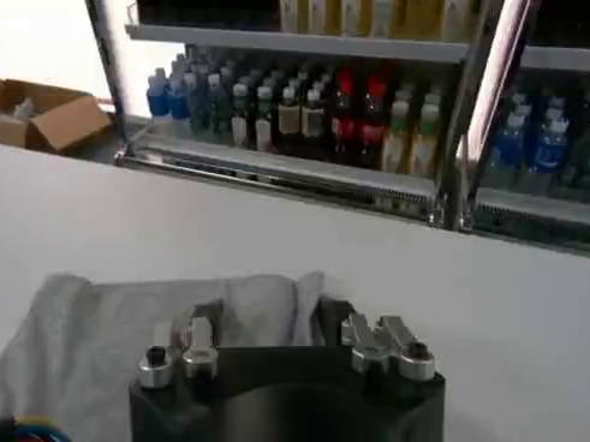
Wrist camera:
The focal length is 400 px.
I'd like the distance from the camera to pixel (585, 316). Use a full sentence.
Answer:
The camera sees pixel (585, 316) at a depth of 22.7 cm.
What's the as-the-crow-flies distance from the shirt at (177, 306) to pixel (43, 264)? Use a full sentence.
Answer:
Taking depth into account, the shirt at (177, 306) and pixel (43, 264) are 10.6 cm apart.
Checking: how far is pixel (43, 264) from my camera right now? Use a full sentence.
Answer:
From the viewpoint of this photo, pixel (43, 264) is 25.4 cm away.
Let me know the depth of pixel (202, 132). Use a full sentence.
Answer:
The distance from the camera to pixel (202, 132) comes out to 121.1 cm.
Ranking the shirt at (177, 306) and pixel (103, 99) by distance from the camera, which comes out farther? Use a full sentence.
Answer:
Between the shirt at (177, 306) and pixel (103, 99), the one lying at greater depth is pixel (103, 99).
